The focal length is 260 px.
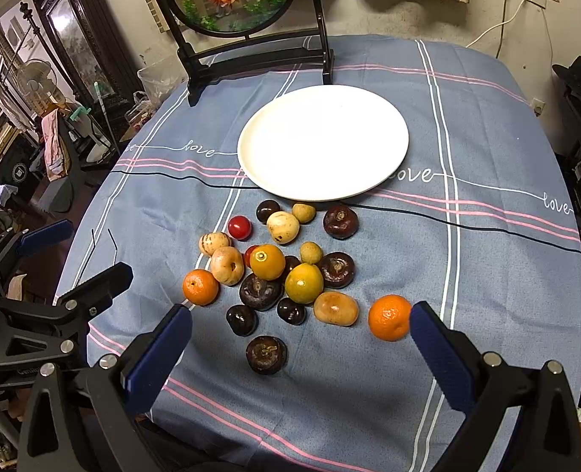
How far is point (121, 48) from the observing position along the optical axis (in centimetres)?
103.1

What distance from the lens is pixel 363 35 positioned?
538 millimetres

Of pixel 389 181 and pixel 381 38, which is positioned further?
pixel 381 38

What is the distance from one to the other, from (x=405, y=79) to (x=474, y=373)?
52.4 centimetres

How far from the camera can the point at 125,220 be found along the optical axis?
423mm

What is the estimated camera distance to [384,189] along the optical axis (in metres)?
0.328

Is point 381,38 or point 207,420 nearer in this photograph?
point 207,420

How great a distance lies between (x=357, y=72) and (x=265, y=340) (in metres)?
0.525

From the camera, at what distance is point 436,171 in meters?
0.312

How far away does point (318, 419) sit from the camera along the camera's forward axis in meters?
0.219

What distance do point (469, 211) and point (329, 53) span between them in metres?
0.437

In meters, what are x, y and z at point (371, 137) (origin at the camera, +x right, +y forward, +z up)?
(0.124, 0.369, 0.152)

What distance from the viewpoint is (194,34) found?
1.034 meters

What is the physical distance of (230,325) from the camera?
0.904 ft

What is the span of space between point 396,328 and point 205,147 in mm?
434

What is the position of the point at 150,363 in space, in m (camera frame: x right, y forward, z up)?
(-0.050, 0.075, -0.045)

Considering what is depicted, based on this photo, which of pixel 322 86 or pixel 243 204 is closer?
pixel 243 204

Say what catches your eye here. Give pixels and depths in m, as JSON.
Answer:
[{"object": "outlying mandarin", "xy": [389, 318], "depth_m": 0.222}]
